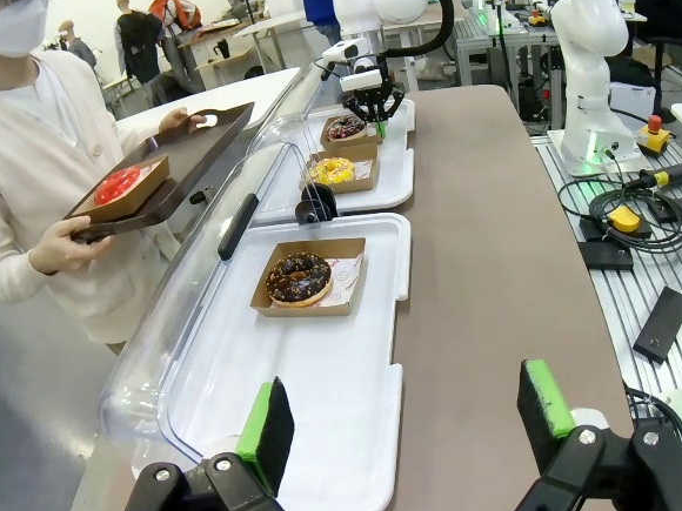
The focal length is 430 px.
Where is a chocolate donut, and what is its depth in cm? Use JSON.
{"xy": [299, 280], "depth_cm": 57.3}
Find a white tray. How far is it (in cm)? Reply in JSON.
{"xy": [335, 368], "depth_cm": 48.7}
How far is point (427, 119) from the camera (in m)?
0.950
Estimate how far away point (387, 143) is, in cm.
87.8
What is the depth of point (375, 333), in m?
0.516
